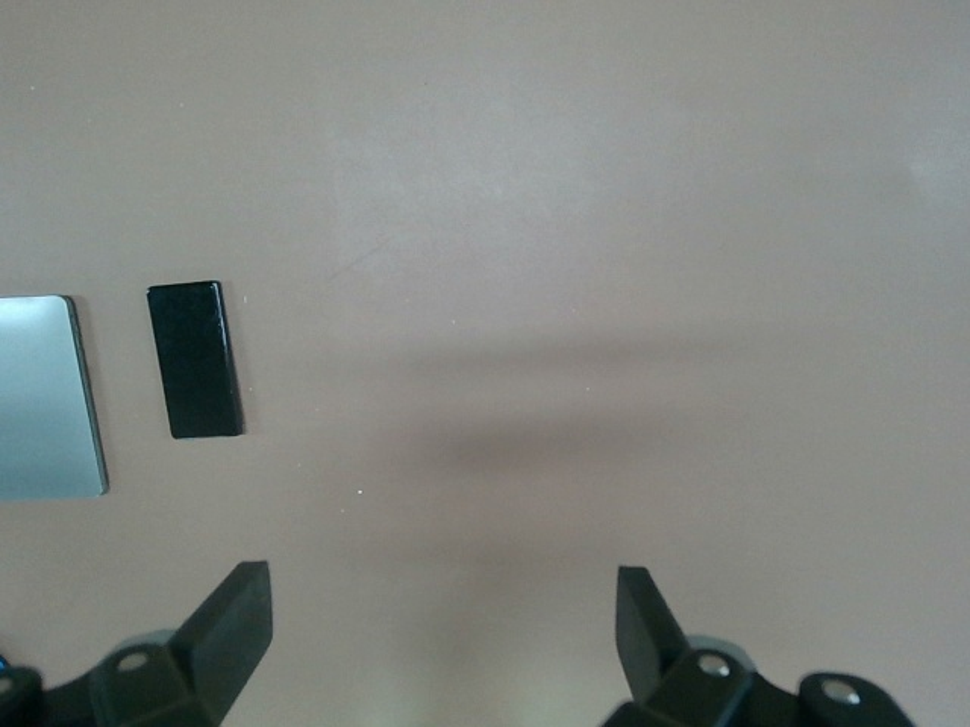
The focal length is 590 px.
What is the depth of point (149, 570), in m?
0.64
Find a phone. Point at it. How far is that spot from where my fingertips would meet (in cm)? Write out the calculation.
Where the fingertips would meet: at (450, 579), depth ≈ 16.4 cm
Phone: at (193, 347), depth ≈ 58.5 cm
Forward = object depth - fingertip depth = 58.5 - 16.4 = 42.1 cm
Right of the fingertips ≈ -28.6 cm
Down from the fingertips ≈ -7.8 cm
Distance = √(forward² + right² + down²) = √(42.1² + (-28.6)² + (-7.8)²) = 51.5 cm
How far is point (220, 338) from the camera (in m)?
0.58
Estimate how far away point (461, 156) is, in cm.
55.0
